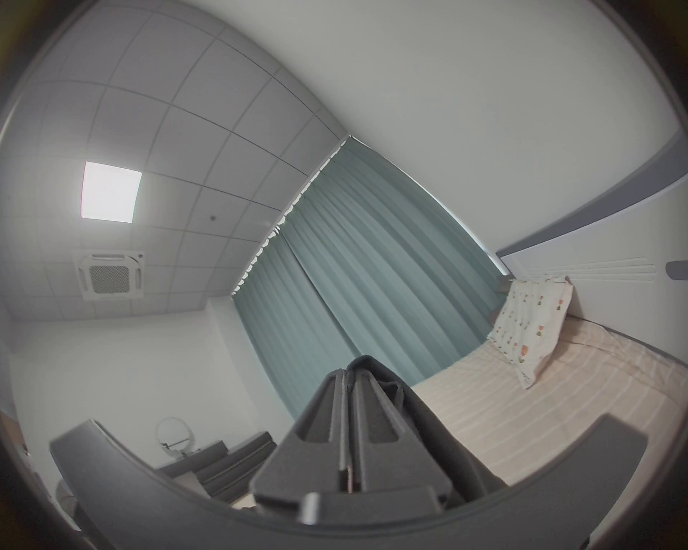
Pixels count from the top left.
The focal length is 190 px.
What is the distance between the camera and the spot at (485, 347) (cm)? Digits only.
101.4

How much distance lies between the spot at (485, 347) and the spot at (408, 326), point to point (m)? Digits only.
0.746

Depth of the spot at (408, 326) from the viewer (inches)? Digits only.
66.1

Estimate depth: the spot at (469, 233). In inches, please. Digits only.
54.8

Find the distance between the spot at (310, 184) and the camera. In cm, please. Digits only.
230.2

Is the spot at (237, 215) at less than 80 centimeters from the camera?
nope

